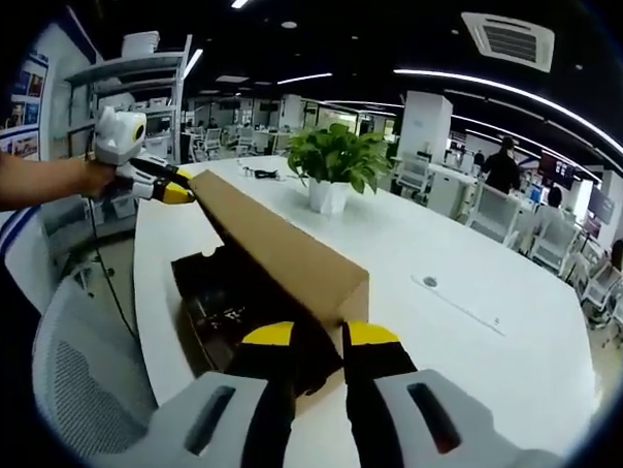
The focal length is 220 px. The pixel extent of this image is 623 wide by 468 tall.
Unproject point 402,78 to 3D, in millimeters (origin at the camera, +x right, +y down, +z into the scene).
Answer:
(2203, -3809, 3977)

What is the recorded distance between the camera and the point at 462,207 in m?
2.959

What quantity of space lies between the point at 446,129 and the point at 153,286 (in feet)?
21.074

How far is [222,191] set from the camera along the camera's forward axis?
0.245m

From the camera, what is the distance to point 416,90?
4.371m

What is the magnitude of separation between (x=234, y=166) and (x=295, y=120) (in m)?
5.806

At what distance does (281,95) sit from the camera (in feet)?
20.097

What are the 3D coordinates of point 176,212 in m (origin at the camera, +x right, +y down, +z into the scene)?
(-0.497, -0.076, 0.691)

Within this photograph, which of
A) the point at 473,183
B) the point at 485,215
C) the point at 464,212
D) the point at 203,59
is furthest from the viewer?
the point at 203,59

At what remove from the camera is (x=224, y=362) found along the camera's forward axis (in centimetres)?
21.6

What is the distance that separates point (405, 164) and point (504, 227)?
2065 millimetres

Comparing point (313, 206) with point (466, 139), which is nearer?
point (313, 206)

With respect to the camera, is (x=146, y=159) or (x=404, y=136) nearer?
(x=146, y=159)

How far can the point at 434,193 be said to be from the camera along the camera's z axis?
2799mm

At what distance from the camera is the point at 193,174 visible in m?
1.170

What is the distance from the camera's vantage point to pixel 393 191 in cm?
357.5

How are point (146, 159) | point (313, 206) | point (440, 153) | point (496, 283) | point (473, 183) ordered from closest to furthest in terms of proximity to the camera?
point (146, 159) < point (496, 283) < point (313, 206) < point (473, 183) < point (440, 153)

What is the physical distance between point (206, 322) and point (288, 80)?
22.622ft

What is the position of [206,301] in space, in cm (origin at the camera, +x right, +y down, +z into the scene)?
(-17.8, 11.4, 32.7)

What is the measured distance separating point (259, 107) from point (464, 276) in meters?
7.416

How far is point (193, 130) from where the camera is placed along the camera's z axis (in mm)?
5130

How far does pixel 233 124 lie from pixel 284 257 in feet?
24.452

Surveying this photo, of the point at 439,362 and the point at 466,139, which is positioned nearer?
the point at 439,362
